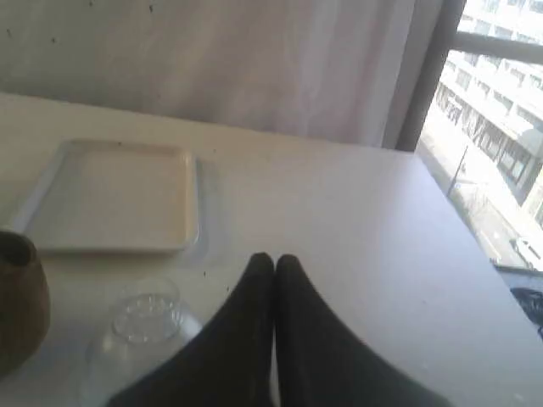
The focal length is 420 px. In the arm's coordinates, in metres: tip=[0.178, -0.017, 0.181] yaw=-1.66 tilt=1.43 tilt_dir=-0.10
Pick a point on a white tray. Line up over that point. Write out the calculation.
White tray: at (115, 195)
Going straight down, the gripper lands: below the picture
Offset right in the picture ~ -0.164 m
Offset up in the picture ~ 0.347 m
Picture right, in the arm's axes = (cos(yaw), sin(yaw)) = (cos(-1.66), sin(-1.66)) = (-0.089, -0.996)
Picture up, in the arm's axes = (-sin(yaw), cos(yaw)) = (0.996, -0.089)
Move = offset right * picture right + offset up * picture up = -0.164 * (-0.089, -0.996) + 0.347 * (0.996, -0.089) = (0.360, 0.132) m
New position = tip + move = (0.178, -0.017) + (0.360, 0.132) = (0.538, 0.115) m
Length of the move = sqrt(0.360**2 + 0.132**2) = 0.383 m
Lined up before moving (within 0.02 m)? 0.383 >= 0.02, so no
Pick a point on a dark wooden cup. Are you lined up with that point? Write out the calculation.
Dark wooden cup: at (18, 296)
Going straight down, the gripper lands: below the picture
Offset right in the picture ~ -0.148 m
Offset up in the picture ~ 0.114 m
Picture right, in the arm's axes = (cos(yaw), sin(yaw)) = (cos(-1.66), sin(-1.66)) = (-0.089, -0.996)
Picture up, in the arm's axes = (-sin(yaw), cos(yaw)) = (0.996, -0.089)
Move = offset right * picture right + offset up * picture up = -0.148 * (-0.089, -0.996) + 0.114 * (0.996, -0.089) = (0.127, 0.137) m
New position = tip + move = (0.178, -0.017) + (0.127, 0.137) = (0.305, 0.120) m
Length of the move = sqrt(0.127**2 + 0.137**2) = 0.187 m
Lined up (within 0.02 m)? 0.187 >= 0.02, so no
